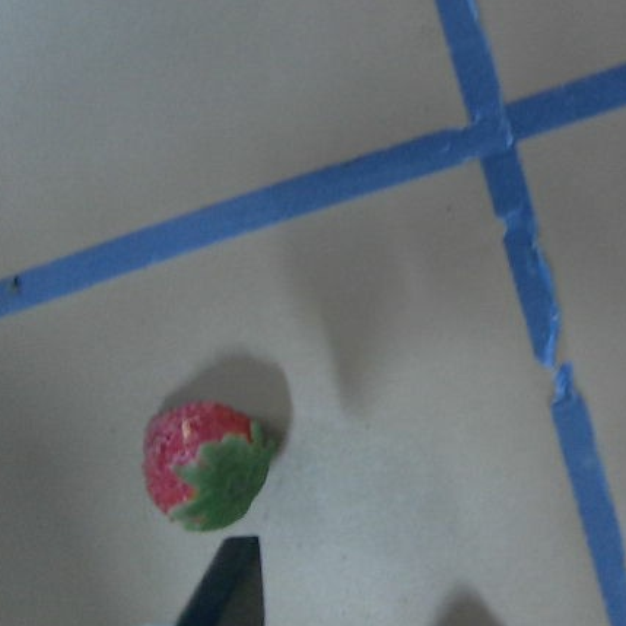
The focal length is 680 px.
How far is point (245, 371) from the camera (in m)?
0.188
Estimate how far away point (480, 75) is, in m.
0.170
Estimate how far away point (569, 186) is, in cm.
17.4
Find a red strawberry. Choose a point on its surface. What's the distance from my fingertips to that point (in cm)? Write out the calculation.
Where the fingertips would meet: pixel (463, 548), depth ≈ 16.0 cm
Red strawberry: pixel (207, 454), depth ≈ 16.5 cm
Forward = object depth - fingertip depth = 16.5 - 16.0 = 0.5 cm
Right of the fingertips ≈ -6.2 cm
Down from the fingertips ≈ -2.1 cm
Straight-line distance = sqrt(forward^2 + right^2 + down^2) = sqrt(0.5^2 + (-6.2)^2 + (-2.1)^2) = 6.6 cm
